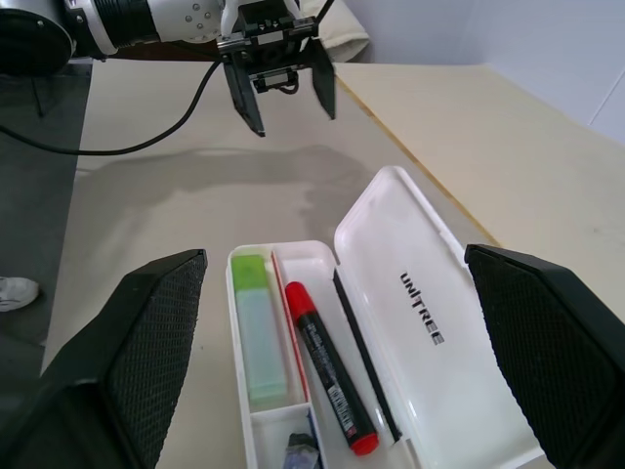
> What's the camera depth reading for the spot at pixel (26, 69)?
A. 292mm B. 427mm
A. 292mm
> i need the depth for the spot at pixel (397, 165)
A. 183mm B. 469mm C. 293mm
B. 469mm
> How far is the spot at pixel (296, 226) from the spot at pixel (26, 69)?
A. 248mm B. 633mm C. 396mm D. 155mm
A. 248mm
